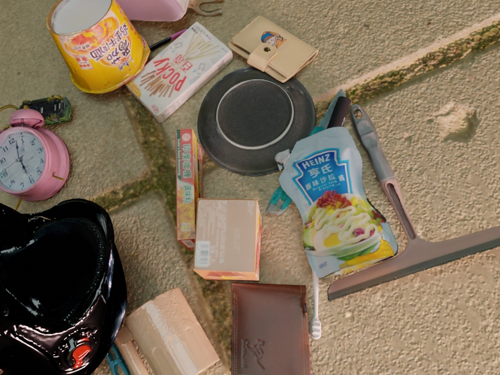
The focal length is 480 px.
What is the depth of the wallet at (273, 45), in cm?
73.1
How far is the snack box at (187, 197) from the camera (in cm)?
66.6
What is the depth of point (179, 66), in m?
0.74
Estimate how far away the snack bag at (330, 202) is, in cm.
62.2
